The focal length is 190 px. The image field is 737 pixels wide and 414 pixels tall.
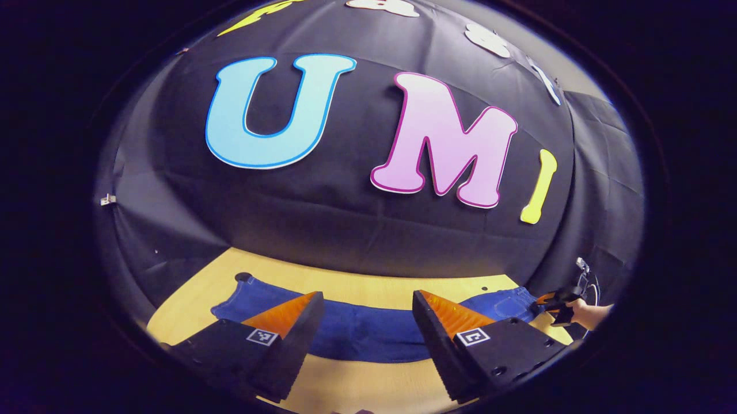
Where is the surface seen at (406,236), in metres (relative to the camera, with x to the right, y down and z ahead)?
(0.101, 0.079, 0.477)

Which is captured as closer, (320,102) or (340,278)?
(320,102)

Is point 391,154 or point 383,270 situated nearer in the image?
point 391,154

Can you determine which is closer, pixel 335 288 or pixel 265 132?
pixel 265 132

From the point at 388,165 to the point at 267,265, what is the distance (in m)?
0.495

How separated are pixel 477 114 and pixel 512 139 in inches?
5.46

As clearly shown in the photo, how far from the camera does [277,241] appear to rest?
1.540 ft

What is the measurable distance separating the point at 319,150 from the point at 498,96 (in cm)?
48.3

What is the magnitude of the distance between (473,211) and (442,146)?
219 millimetres

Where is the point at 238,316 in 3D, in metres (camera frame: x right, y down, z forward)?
(-0.307, 0.285, 0.282)

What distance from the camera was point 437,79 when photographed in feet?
0.928

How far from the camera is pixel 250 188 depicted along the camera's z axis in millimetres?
379

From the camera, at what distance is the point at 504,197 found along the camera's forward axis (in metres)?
0.425

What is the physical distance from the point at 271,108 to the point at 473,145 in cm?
45.6

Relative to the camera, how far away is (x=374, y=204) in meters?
0.424

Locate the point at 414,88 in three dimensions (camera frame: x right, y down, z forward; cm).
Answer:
(9.7, -28.8, 29.4)

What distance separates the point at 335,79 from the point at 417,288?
69.7cm

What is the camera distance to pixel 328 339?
308mm

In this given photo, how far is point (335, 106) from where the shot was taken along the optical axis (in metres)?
0.313

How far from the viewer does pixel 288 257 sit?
50.9 centimetres

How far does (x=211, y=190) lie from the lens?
36.4 centimetres
